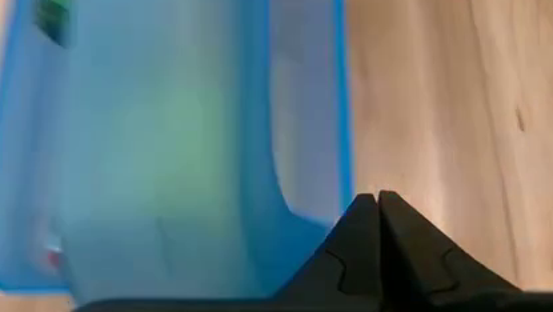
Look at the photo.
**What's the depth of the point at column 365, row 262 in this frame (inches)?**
Maybe 2.7 inches.

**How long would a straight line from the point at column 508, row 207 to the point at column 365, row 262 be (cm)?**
Roughly 18.1 centimetres.

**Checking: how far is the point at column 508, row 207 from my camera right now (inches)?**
The depth is 8.4 inches.

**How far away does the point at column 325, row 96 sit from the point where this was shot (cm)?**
Its depth is about 23.9 centimetres.

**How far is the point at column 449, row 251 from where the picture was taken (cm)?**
Estimated at 7.0 centimetres.

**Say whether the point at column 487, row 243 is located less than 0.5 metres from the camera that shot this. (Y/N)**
Y

